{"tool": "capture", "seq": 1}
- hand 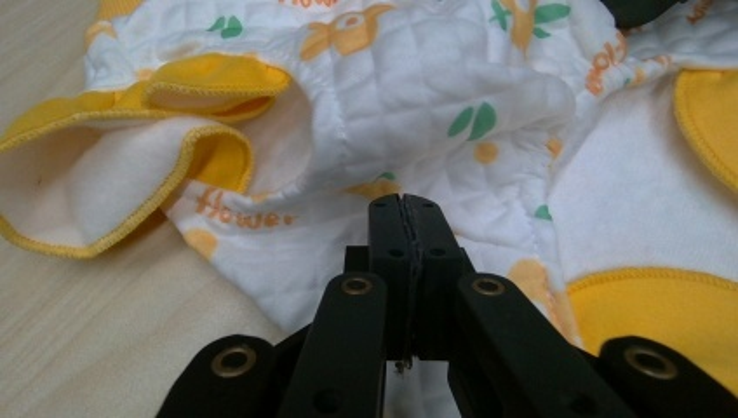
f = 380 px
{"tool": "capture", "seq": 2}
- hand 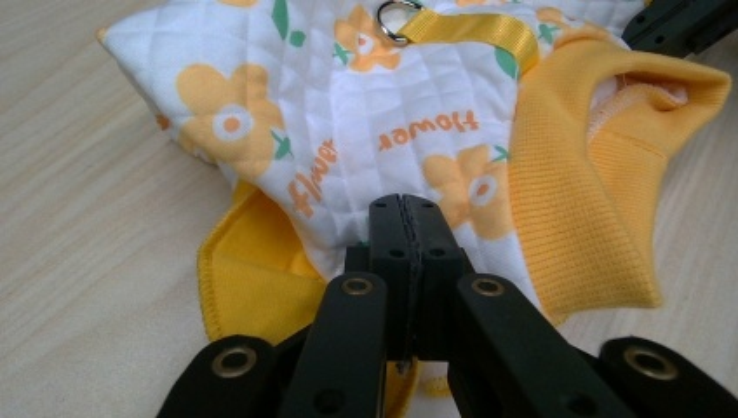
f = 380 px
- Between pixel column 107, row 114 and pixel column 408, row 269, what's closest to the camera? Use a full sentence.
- Pixel column 107, row 114 and pixel column 408, row 269 differ in depth, and the closer of them is pixel column 408, row 269.
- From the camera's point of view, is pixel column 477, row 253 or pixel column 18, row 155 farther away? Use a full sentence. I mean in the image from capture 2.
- As for pixel column 18, row 155 and pixel column 477, row 253, the farther away is pixel column 18, row 155.
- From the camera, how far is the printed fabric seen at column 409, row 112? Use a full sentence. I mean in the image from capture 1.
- The estimated depth of the printed fabric seen at column 409, row 112 from the camera is 10.3 centimeters.
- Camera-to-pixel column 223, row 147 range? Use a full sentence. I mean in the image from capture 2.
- Relative to the camera, pixel column 223, row 147 sits at a depth of 9.2 centimeters.
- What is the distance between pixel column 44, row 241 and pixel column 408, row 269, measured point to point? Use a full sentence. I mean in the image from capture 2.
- Pixel column 408, row 269 lies at a distance from pixel column 44, row 241 of about 11.5 centimeters.
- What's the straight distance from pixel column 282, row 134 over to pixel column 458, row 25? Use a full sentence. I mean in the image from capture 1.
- Pixel column 458, row 25 lies at a distance from pixel column 282, row 134 of about 5.5 centimeters.
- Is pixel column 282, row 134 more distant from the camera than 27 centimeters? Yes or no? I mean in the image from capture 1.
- No.
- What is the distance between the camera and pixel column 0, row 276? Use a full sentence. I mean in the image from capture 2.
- Along the camera's viewing axis, pixel column 0, row 276 is 11.0 centimeters out.
